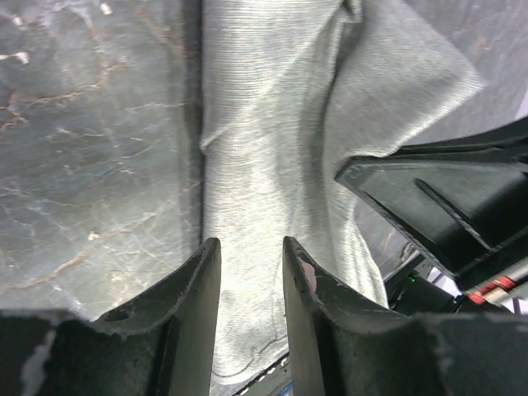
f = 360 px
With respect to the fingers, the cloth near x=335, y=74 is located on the right.
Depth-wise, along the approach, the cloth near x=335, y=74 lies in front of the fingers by 9.1 cm.
